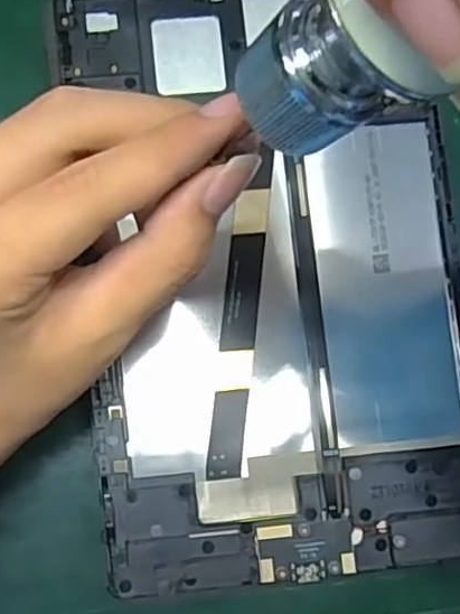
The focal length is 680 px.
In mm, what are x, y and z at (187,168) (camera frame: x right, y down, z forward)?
(-11, -33, 168)

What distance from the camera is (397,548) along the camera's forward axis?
0.26 metres

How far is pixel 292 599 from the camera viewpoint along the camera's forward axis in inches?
10.97

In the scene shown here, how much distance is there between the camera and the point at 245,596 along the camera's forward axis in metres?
0.28

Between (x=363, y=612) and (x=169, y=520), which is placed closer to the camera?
(x=169, y=520)

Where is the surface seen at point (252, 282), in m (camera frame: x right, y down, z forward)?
(0.008, -0.009, 0.274)

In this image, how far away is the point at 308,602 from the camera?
0.915ft

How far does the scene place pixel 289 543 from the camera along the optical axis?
25.5 centimetres

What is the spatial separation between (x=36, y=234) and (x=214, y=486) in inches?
5.37

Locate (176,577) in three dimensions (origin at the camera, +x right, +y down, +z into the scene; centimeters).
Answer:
(-2.0, 10.2, 24.6)

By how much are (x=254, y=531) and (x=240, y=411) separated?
0.150 feet

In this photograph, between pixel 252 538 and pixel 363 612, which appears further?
pixel 363 612

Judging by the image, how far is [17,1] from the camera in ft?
1.01

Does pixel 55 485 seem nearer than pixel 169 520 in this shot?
No

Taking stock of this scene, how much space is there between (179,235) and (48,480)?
5.89 inches

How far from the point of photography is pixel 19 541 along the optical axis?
0.893ft

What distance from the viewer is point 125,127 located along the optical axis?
0.571ft

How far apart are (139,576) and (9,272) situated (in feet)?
0.46

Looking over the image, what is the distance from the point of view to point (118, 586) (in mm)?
243

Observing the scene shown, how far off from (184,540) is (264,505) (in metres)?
0.03

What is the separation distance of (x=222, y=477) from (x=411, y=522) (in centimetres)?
7.4
